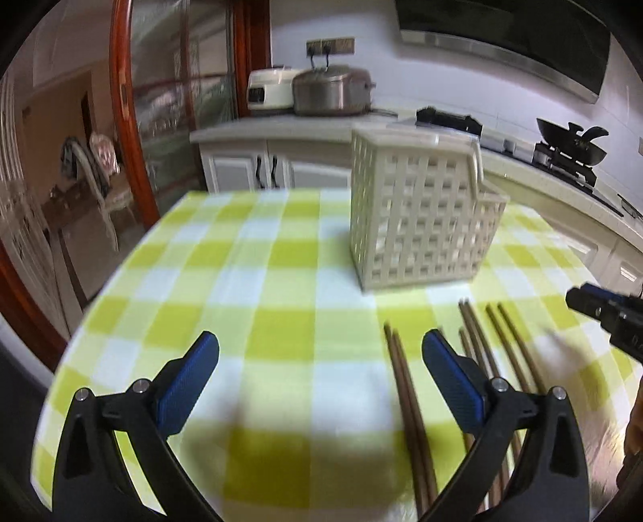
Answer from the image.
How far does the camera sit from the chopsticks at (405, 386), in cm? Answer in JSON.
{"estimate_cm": 16.4}
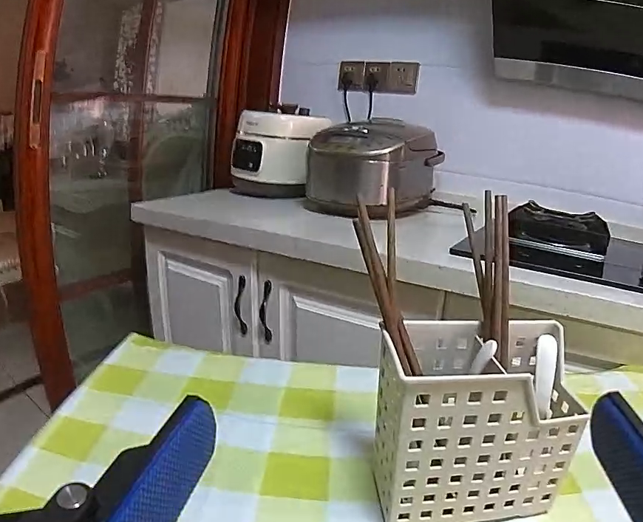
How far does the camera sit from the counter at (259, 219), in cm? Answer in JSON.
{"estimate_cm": 93.6}
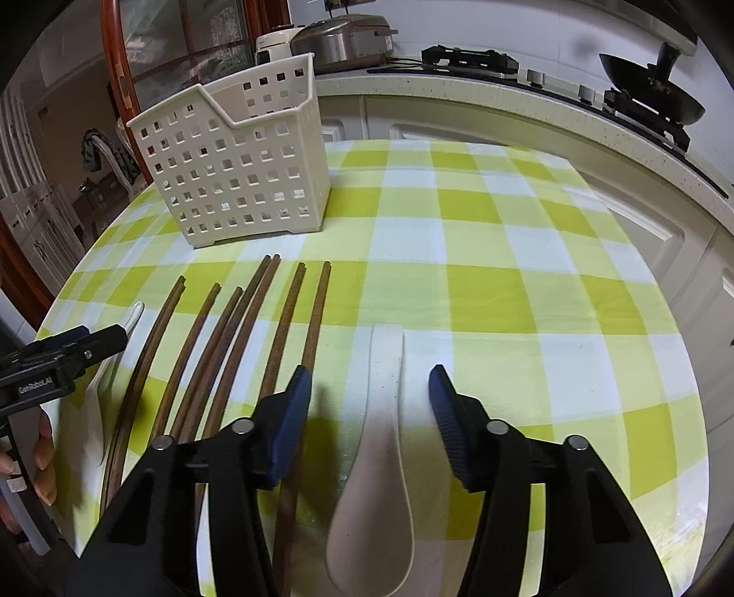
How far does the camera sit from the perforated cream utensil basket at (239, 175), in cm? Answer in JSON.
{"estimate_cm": 18.6}
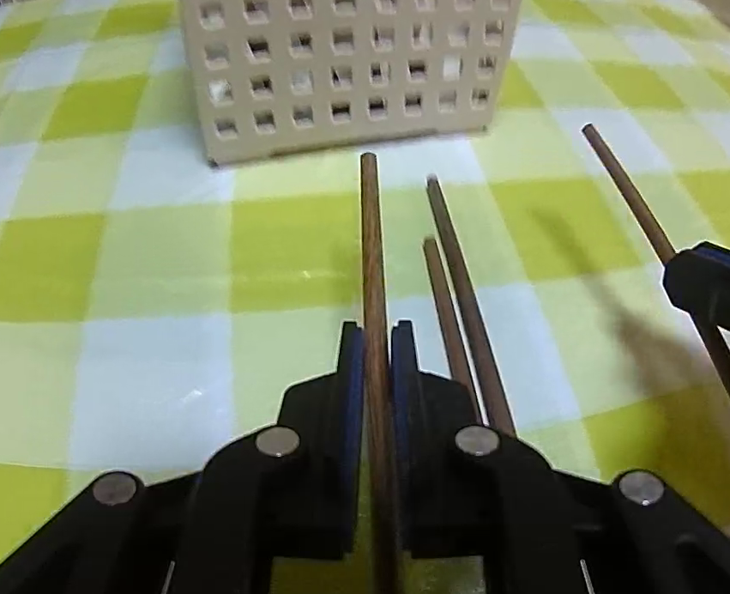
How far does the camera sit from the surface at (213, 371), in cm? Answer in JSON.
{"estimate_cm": 17.3}
